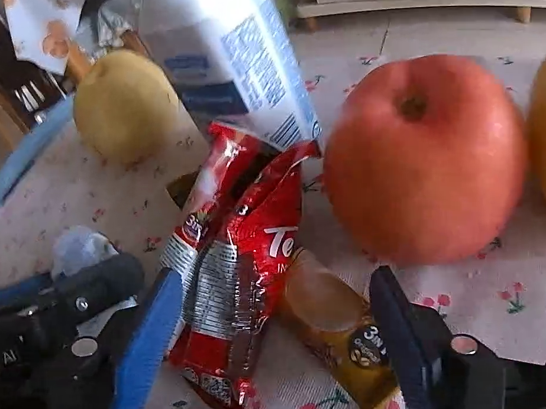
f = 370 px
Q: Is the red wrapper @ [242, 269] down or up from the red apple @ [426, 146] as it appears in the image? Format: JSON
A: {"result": "down"}
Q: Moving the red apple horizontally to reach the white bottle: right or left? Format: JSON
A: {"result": "left"}
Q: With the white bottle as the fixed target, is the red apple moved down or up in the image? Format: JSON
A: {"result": "up"}
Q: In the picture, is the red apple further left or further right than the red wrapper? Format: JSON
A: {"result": "right"}
